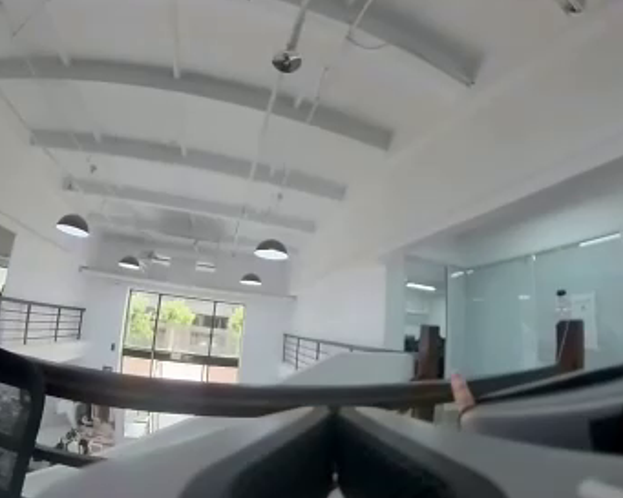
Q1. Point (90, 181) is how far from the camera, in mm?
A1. 4429

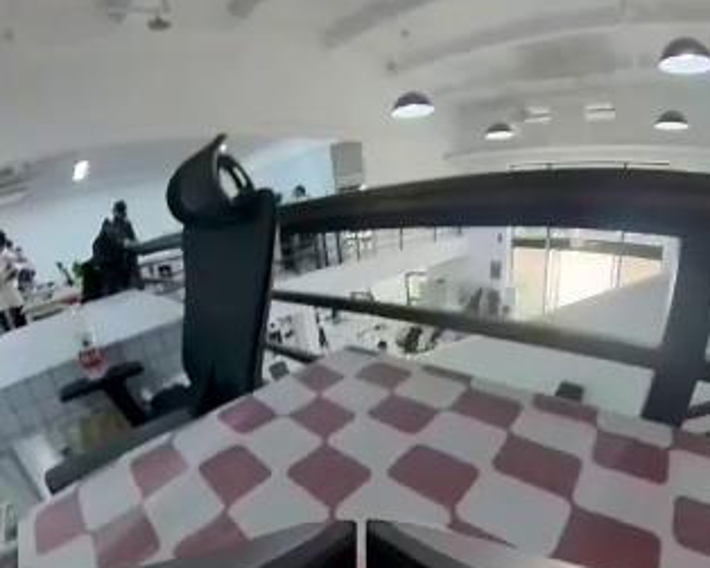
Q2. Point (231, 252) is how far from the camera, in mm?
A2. 695

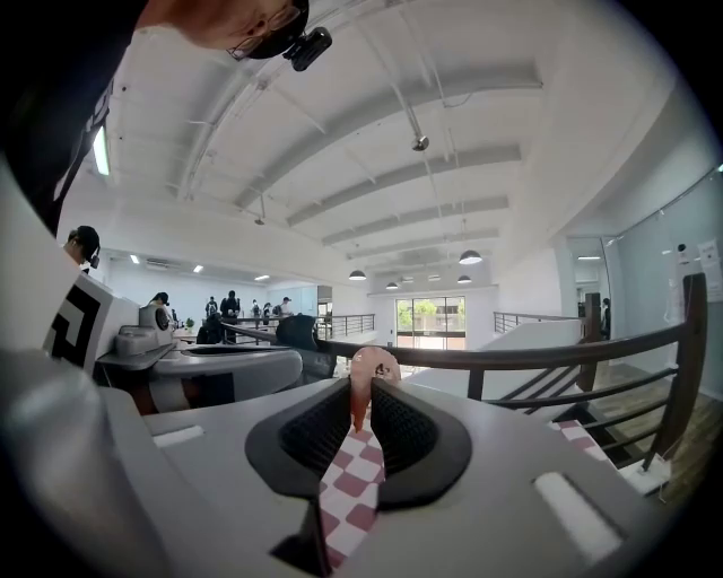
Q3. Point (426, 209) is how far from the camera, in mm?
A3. 3942

